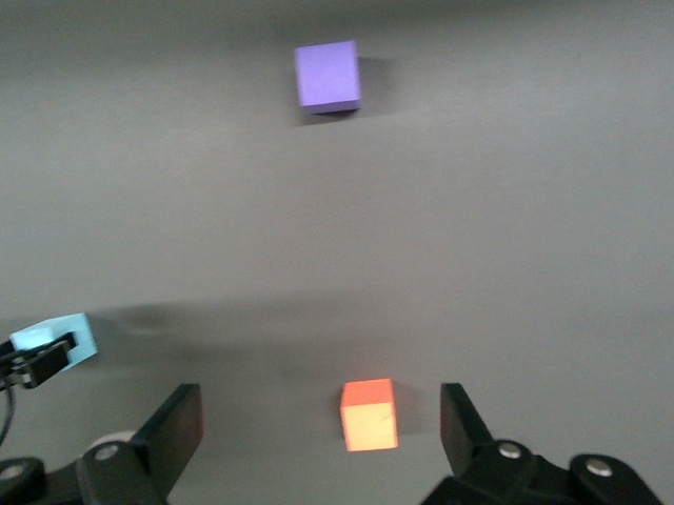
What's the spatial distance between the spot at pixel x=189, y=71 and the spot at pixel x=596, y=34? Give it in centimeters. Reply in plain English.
About 47.5 cm.
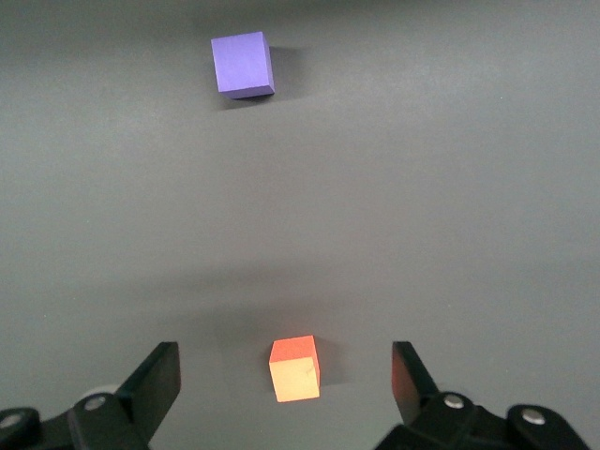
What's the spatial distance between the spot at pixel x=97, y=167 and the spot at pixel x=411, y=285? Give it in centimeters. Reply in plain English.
About 47.9 cm.
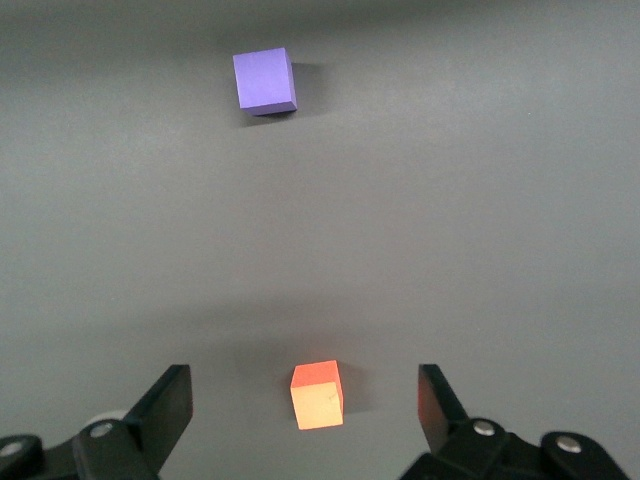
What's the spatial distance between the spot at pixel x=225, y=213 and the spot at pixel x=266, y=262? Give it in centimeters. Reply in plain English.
About 8.8 cm.
